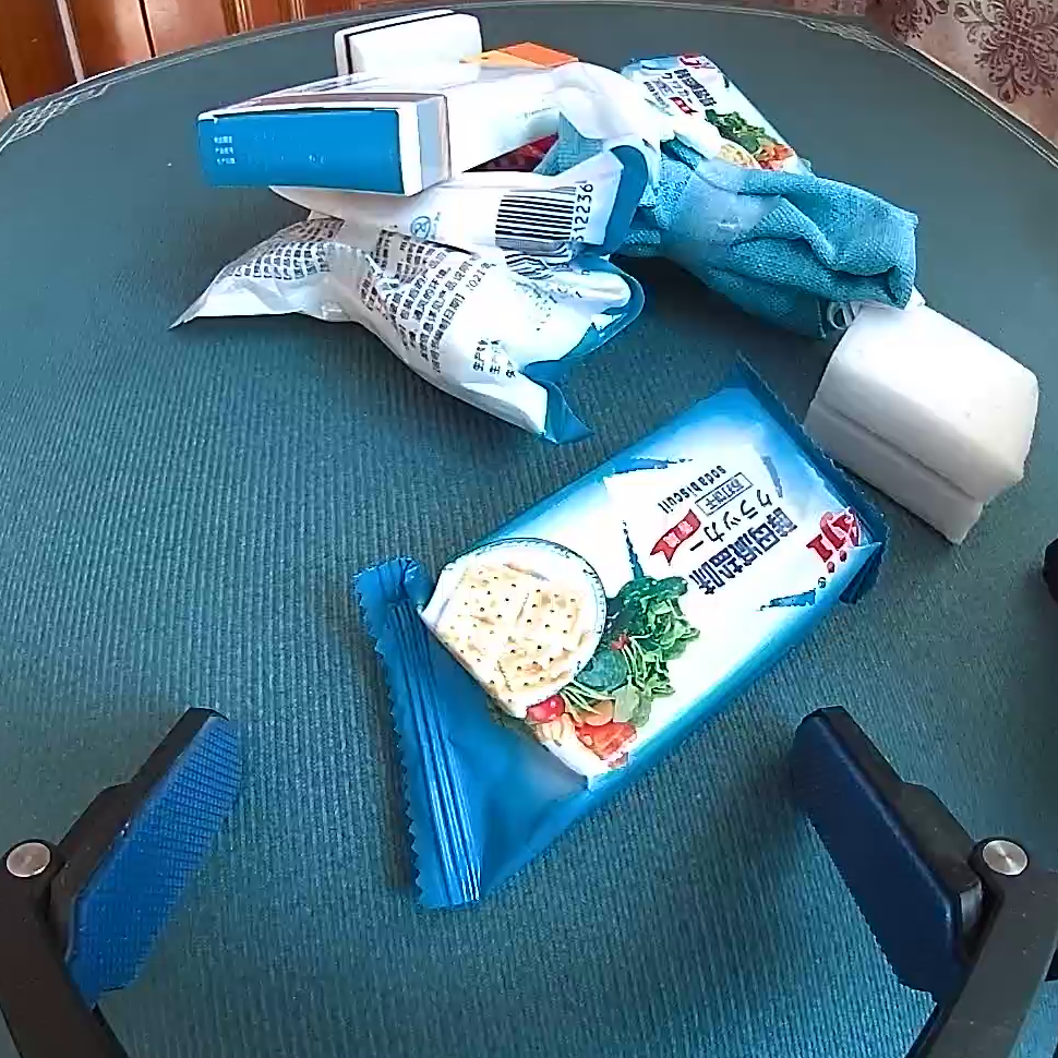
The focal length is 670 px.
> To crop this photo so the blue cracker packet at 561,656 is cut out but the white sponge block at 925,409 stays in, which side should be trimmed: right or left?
left
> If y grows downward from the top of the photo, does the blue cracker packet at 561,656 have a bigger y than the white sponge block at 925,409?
yes
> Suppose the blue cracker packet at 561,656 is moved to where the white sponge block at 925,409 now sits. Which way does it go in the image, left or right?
right
